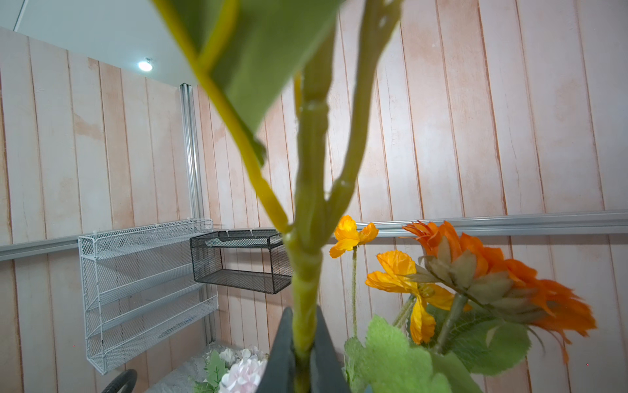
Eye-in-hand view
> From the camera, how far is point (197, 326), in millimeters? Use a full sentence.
The camera is separated from point (197, 326) by 838 mm.
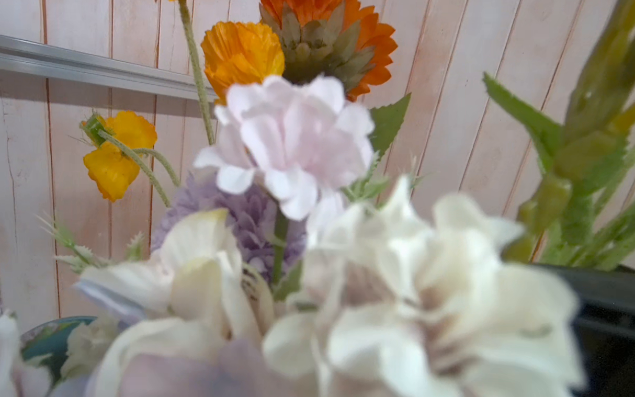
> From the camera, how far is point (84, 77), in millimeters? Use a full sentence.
The camera is separated from point (84, 77) by 369 mm.
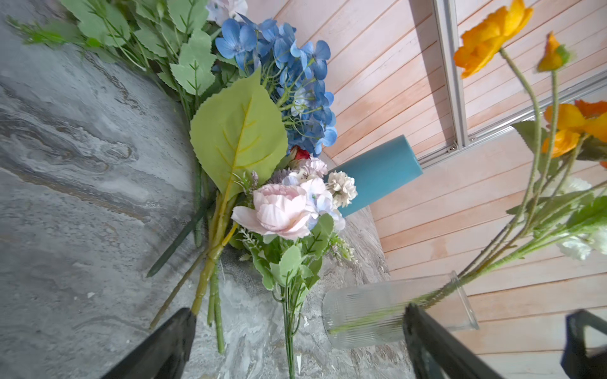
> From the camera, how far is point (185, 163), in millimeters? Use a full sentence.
The camera is separated from point (185, 163) by 255 mm.
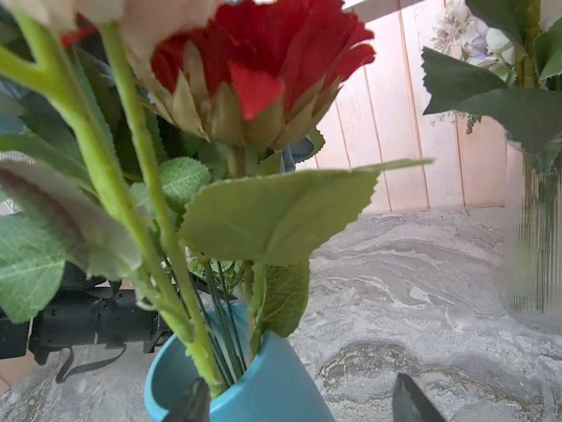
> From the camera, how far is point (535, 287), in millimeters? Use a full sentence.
The camera is separated from point (535, 287) by 302 mm.
